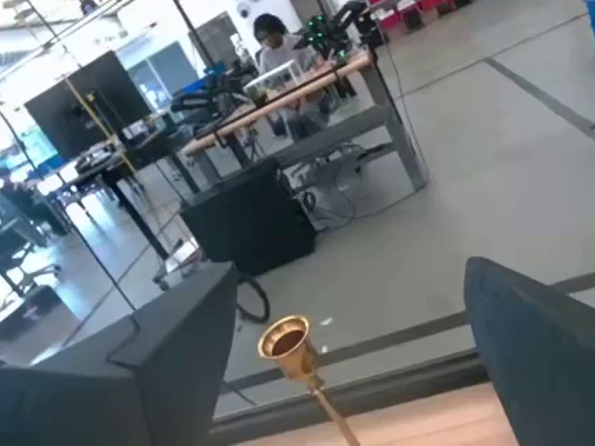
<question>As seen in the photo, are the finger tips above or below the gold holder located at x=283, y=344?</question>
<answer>The finger tips appear above the gold holder located at x=283, y=344 in the photo.</answer>
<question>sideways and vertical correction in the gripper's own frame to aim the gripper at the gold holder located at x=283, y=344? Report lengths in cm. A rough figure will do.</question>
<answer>It's 3 centimeters to the left and 12 centimeters down in the gripper's frame.</answer>
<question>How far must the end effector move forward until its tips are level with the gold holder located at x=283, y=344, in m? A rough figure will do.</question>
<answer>0.12 meters.</answer>
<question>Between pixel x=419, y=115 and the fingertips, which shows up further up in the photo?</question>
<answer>In the photo, pixel x=419, y=115 appears further up.</answer>
